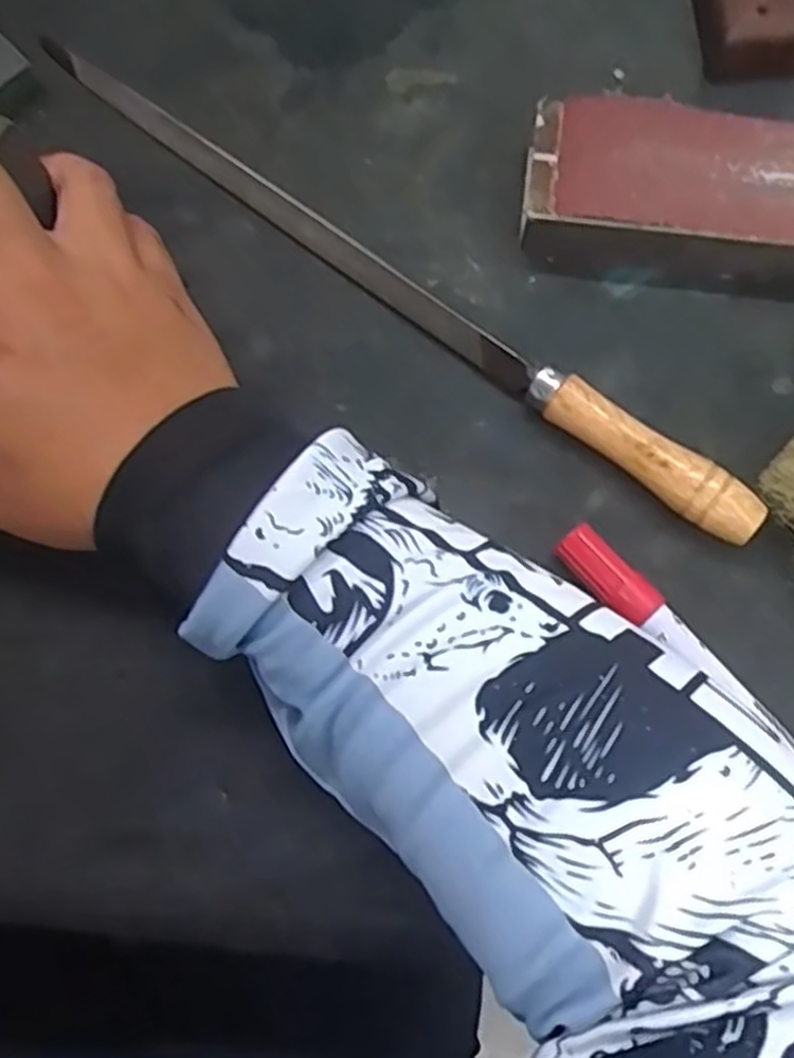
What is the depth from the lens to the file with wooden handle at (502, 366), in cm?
29.8
